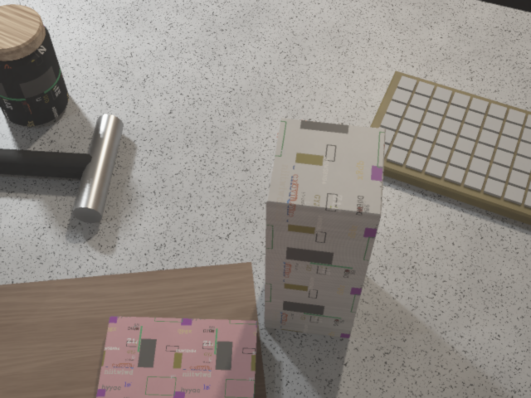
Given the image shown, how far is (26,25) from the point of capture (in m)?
0.660

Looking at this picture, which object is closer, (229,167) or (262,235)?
(262,235)

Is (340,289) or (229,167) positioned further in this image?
(229,167)

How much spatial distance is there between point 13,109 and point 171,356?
30.5 centimetres

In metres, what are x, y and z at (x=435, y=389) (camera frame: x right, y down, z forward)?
(0.137, 0.154, 0.579)

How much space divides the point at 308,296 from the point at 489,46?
1.363ft

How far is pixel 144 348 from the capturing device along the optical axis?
1.894ft

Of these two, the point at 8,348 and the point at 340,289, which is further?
the point at 8,348

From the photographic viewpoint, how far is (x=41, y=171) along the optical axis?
678 mm

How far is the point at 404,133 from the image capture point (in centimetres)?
71.1

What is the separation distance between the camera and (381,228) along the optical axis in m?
0.665

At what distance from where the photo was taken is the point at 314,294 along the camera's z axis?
546 millimetres

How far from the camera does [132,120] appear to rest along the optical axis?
737 millimetres

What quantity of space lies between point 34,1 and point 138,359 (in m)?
0.479

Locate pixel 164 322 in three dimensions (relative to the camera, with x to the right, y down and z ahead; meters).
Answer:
(-0.083, 0.101, 0.590)

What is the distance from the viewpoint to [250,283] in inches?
24.87

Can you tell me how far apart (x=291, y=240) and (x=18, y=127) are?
0.379 metres
